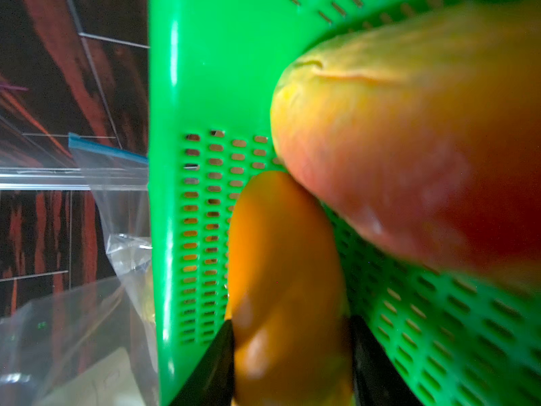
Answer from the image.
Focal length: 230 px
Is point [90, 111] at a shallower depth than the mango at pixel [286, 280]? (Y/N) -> N
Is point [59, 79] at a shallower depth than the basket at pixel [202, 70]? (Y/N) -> N
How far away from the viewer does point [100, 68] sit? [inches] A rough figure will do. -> 10 in
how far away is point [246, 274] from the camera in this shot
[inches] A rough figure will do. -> 3 in
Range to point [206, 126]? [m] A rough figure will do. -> 0.11 m
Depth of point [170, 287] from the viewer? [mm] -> 132 mm
